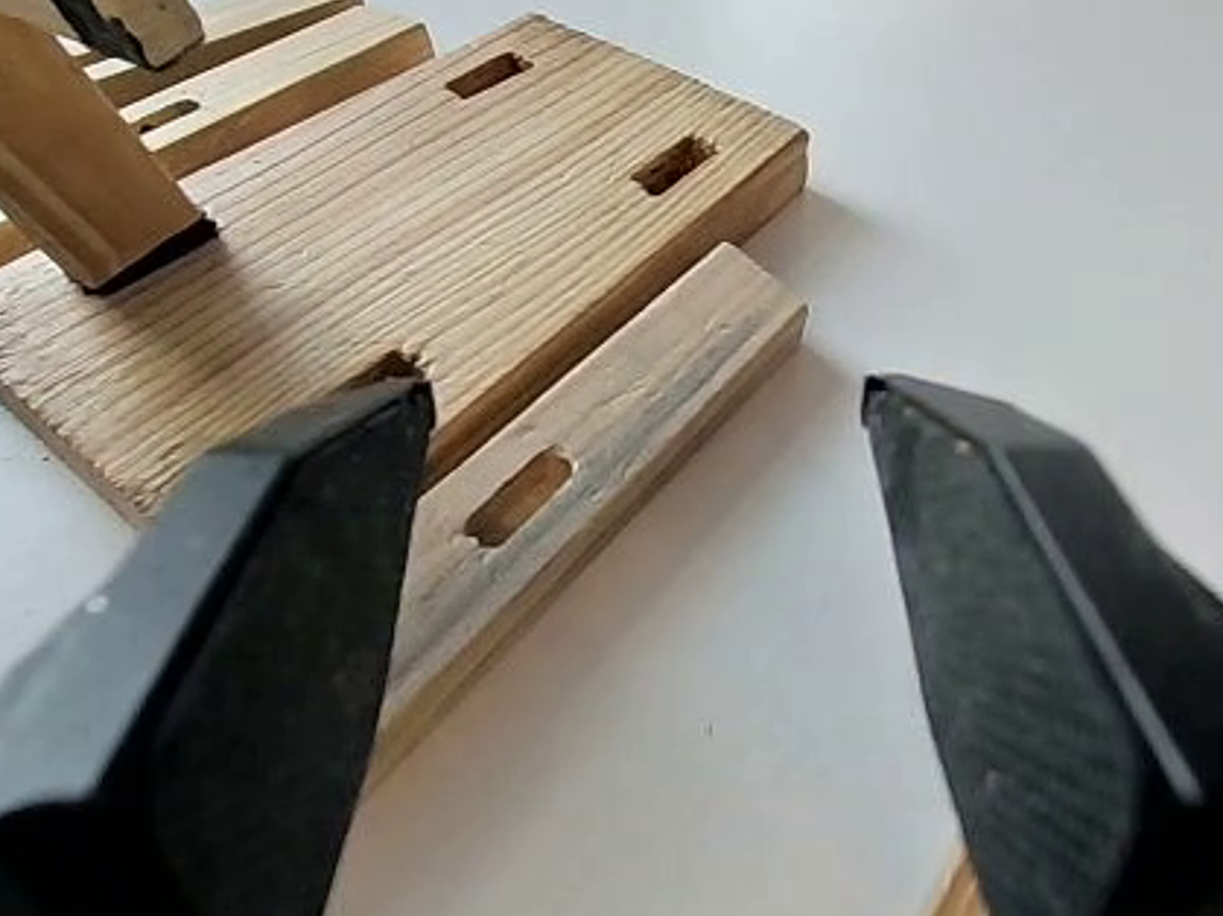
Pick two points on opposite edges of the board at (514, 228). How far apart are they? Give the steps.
Real size ≈ 20.2 cm
Endpoints: (62, 451), (759, 108)
Size in the image = √((759 − 62)² + (451 − 108)²) = 777 px
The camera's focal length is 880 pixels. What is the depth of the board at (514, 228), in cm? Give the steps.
Distance = focal length × real size / size in the image = 880 × 20.2 / 777 = 22.9 cm
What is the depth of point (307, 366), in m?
0.197
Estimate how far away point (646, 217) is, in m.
0.238
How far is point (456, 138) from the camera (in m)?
0.264
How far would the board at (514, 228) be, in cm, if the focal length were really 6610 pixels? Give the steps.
Distance = focal length × real size / size in the image = 6610 × 20.2 / 777 = 171.8 cm
